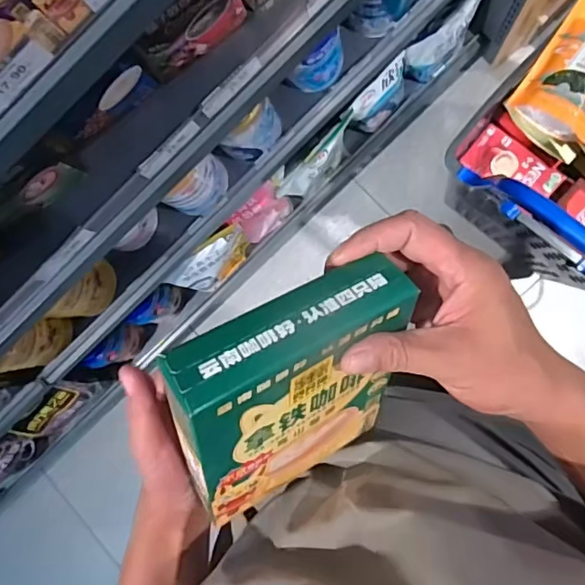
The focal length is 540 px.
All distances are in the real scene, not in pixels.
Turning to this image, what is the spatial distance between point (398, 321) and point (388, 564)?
14.0 cm

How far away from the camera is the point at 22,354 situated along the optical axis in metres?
0.941

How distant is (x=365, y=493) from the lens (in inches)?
14.03

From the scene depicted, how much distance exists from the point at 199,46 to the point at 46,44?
31.8cm

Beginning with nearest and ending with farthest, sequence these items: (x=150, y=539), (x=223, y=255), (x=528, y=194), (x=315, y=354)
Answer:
1. (x=315, y=354)
2. (x=150, y=539)
3. (x=528, y=194)
4. (x=223, y=255)

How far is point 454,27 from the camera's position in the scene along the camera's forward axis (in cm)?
106.6

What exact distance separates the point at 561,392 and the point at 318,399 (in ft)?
0.422

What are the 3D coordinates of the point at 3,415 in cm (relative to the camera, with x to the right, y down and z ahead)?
(-57.8, 24.5, 107.7)

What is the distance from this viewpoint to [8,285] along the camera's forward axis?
2.555 feet

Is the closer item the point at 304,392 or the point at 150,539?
the point at 304,392

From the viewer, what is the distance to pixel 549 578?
0.271 metres

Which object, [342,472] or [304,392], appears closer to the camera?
[304,392]

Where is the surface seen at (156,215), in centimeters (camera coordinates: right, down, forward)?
(-26.6, -15.1, 103.9)

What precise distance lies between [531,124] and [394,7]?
30.9 cm

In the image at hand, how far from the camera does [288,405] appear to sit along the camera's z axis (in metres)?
0.284

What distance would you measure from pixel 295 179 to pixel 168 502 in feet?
2.772

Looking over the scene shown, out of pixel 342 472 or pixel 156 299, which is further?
pixel 156 299

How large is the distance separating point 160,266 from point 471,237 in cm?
76.1

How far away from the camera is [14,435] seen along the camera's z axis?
1217 millimetres

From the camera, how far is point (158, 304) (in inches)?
48.22

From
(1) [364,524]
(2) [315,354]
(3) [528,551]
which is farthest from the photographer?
(1) [364,524]

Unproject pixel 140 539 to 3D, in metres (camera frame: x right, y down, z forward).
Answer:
(-0.108, 0.175, 0.390)

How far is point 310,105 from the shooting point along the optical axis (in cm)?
99.4
